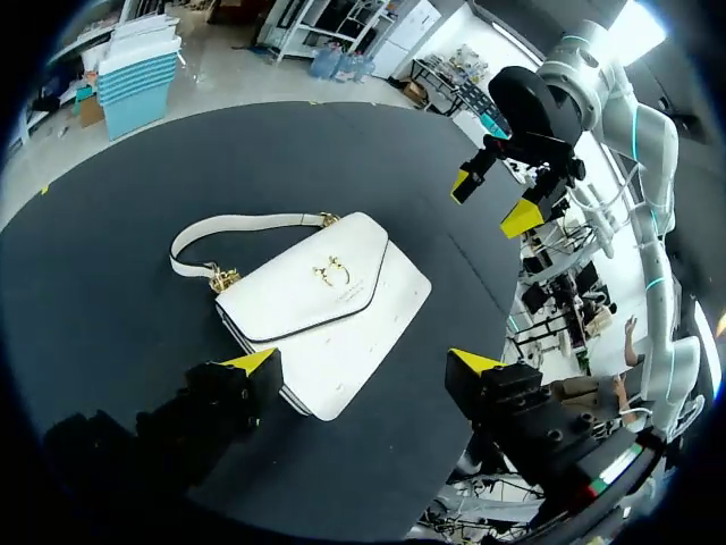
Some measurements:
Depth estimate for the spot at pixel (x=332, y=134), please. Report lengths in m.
0.429 m
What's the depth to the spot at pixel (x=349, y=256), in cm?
24.2 cm
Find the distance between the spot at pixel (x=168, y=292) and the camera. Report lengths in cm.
17.8 cm
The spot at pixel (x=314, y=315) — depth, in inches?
7.7 in
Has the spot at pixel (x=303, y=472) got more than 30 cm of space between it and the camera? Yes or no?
no
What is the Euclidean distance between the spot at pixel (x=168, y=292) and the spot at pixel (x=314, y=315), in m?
0.152 m
